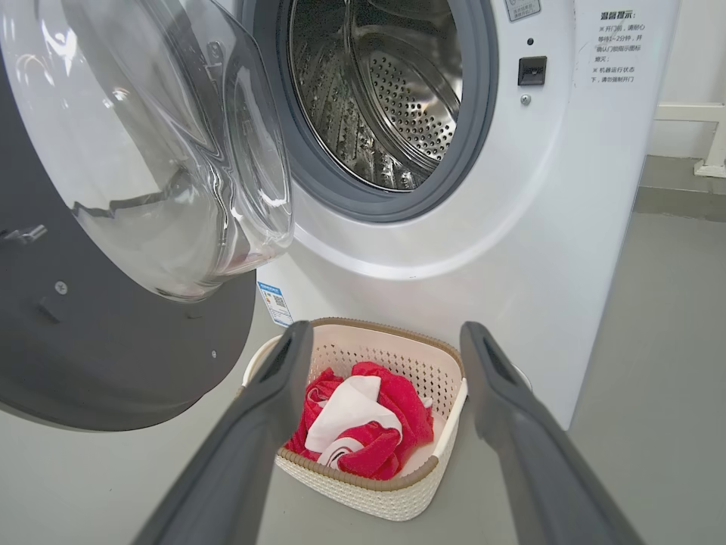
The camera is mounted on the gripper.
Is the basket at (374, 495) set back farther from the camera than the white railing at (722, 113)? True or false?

false

